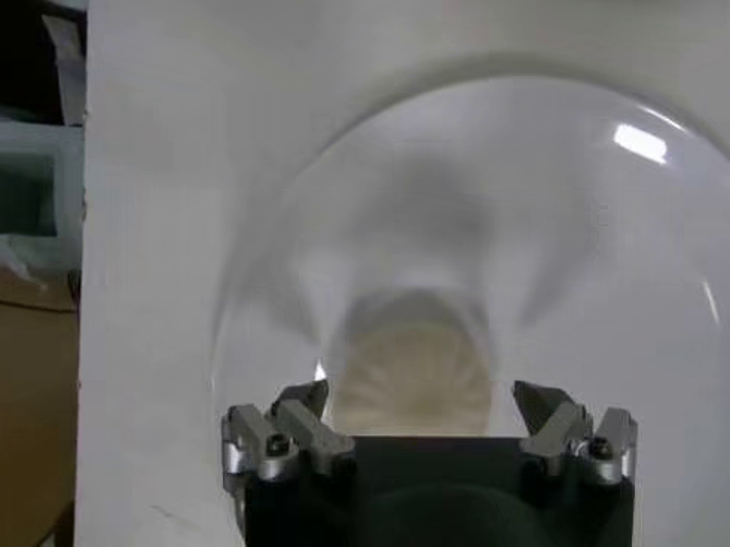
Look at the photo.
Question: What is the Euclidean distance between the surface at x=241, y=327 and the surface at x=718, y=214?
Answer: 25.9 centimetres.

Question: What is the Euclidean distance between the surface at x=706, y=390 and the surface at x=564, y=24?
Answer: 22.1 centimetres.

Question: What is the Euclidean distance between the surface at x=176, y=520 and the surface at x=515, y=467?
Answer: 19.8 centimetres.

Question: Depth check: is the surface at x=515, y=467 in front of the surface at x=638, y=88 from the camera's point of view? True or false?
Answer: True.

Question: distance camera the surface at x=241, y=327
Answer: 24.8 centimetres.

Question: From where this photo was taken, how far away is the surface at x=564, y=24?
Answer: 26.1 centimetres.

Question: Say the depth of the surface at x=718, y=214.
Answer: 24.8 centimetres.

